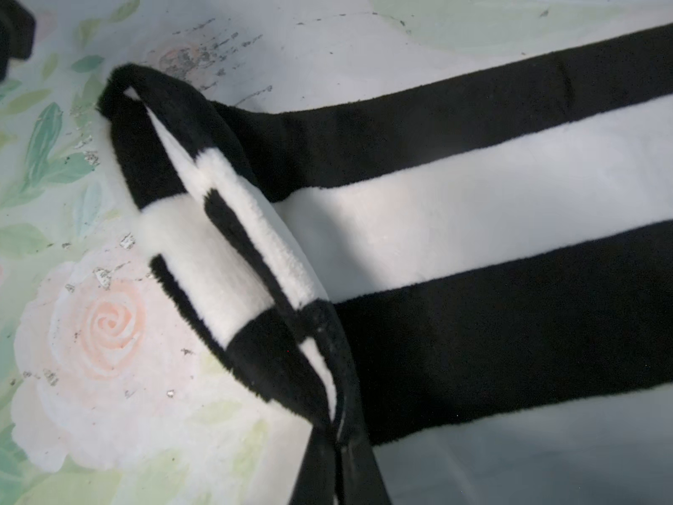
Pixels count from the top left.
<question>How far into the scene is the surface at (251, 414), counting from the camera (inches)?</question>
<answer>5.3 inches or so.</answer>
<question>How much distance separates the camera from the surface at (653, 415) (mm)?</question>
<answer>I'd estimate 112 millimeters.</answer>
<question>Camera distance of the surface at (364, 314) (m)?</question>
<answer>It's about 0.137 meters away.</answer>
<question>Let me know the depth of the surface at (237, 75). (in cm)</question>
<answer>About 19.9 centimeters from the camera.</answer>
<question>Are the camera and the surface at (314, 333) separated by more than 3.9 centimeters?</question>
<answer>yep</answer>
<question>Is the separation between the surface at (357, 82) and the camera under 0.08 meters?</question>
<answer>nope</answer>
